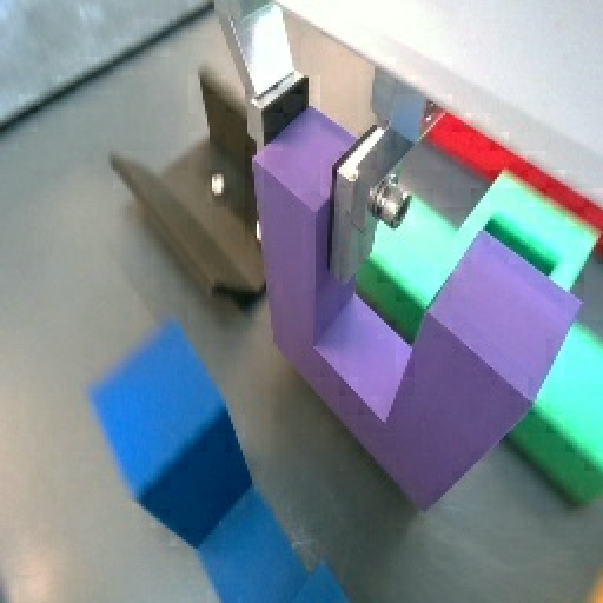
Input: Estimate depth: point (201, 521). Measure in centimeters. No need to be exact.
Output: 14
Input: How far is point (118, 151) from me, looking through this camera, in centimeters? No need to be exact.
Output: 31
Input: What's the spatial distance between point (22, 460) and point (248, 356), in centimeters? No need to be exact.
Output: 13
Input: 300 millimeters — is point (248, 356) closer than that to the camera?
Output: Yes.
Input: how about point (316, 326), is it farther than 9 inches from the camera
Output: No.
